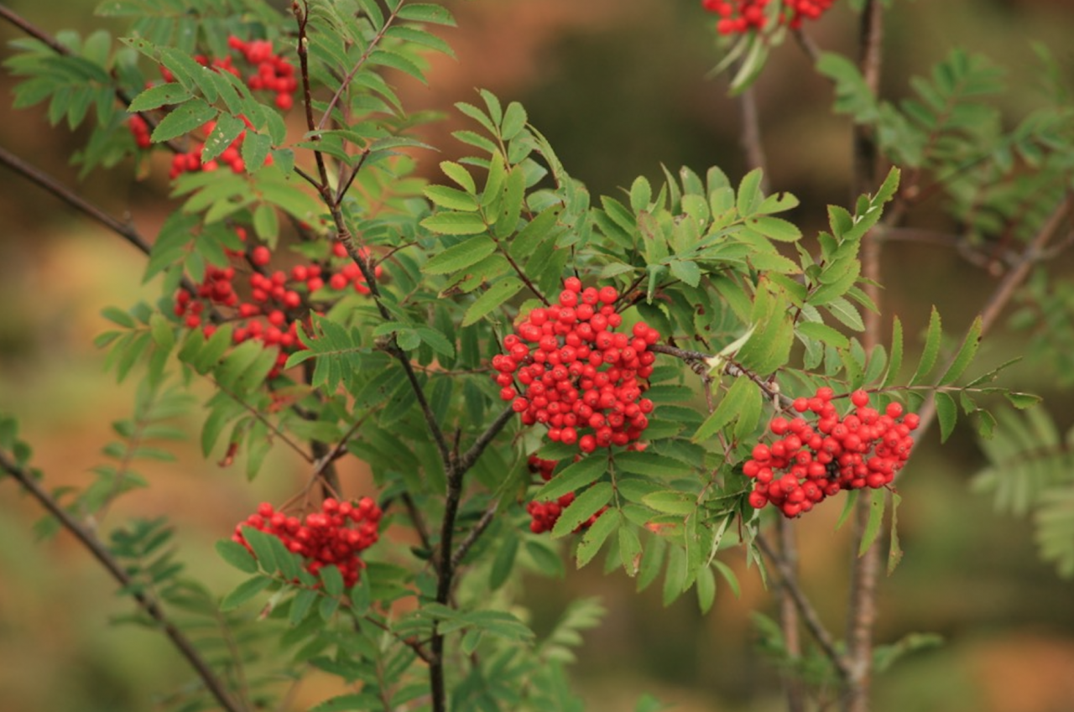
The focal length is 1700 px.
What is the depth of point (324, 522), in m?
1.001
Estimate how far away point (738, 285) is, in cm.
88.3
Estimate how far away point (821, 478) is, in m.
0.821
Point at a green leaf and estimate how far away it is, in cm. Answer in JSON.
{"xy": [928, 349], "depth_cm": 86.1}
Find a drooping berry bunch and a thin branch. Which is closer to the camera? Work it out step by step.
Drooping berry bunch: pixel (269, 297), depth ≈ 110.4 cm
Thin branch: pixel (805, 608), depth ≈ 123.4 cm
Depths: 110.4 < 123.4
Answer: drooping berry bunch
